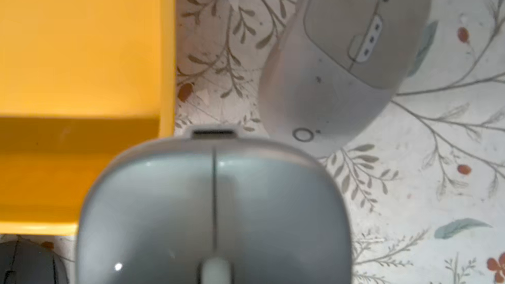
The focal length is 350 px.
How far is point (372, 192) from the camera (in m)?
0.212
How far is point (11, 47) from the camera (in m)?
0.204
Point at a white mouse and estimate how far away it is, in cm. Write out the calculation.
Position in the image: (342, 57)
Opposite edges: (292, 18), (403, 77)
Size in pixels = √((403 − 292)² + (77 − 18)²) = 126 px
True size ≈ 6.1 cm
Distance = focal length × true size / size in pixels = 350 × 6.1 / 126 = 16.9 cm
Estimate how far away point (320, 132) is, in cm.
18.1
